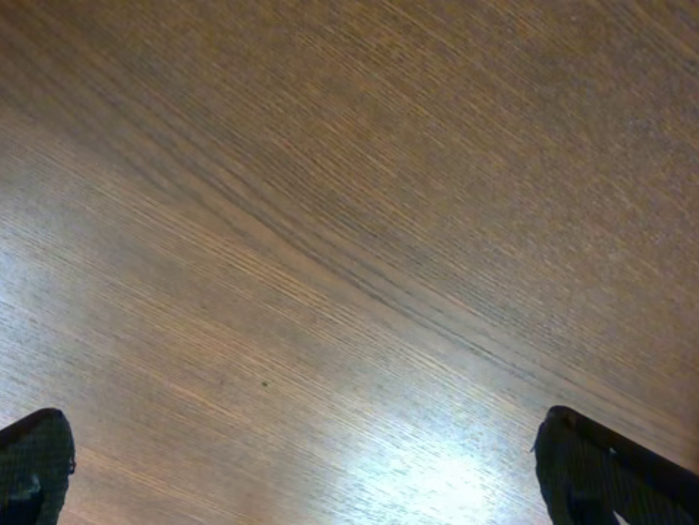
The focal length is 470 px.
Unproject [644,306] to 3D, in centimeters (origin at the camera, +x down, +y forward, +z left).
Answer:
(2.4, 26.4, -15.6)

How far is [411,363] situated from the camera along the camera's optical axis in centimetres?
26.8

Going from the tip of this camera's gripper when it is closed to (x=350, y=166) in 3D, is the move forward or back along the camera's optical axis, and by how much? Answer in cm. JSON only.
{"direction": "forward", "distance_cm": 13.3}

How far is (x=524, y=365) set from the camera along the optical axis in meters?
0.272

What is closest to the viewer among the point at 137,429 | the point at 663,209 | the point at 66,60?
the point at 66,60

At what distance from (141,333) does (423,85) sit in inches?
7.57

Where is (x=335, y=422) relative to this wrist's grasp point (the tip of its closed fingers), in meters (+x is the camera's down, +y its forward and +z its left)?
(0.060, 0.183, 0.000)

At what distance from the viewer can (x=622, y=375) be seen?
10.96 inches

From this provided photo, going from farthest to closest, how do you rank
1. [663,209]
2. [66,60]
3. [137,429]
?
[137,429] > [663,209] > [66,60]

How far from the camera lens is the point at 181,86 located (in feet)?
0.688

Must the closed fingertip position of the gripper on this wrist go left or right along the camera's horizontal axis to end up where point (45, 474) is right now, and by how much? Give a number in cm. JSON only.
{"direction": "left", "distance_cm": 4.6}

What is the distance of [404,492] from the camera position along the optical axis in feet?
0.982

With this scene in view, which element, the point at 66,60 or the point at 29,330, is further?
the point at 29,330

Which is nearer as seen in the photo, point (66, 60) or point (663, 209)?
point (66, 60)

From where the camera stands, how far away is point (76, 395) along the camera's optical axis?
0.859 feet

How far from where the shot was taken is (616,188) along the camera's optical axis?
24.1 cm

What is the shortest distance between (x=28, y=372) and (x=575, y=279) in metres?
0.306

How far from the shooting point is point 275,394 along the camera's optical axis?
0.884ft

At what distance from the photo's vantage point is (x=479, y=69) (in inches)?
8.55

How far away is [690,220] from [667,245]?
0.015 m

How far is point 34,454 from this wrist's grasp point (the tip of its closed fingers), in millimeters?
49

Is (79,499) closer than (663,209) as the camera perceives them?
No

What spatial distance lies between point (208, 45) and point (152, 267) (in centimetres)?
11.2

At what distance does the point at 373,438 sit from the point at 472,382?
0.220 ft

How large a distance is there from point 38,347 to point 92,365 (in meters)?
0.031

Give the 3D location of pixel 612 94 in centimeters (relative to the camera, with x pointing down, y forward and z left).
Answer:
(-7.7, 22.5, -11.9)

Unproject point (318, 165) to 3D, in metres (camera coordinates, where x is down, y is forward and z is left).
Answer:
(-0.046, 0.226, 0.016)
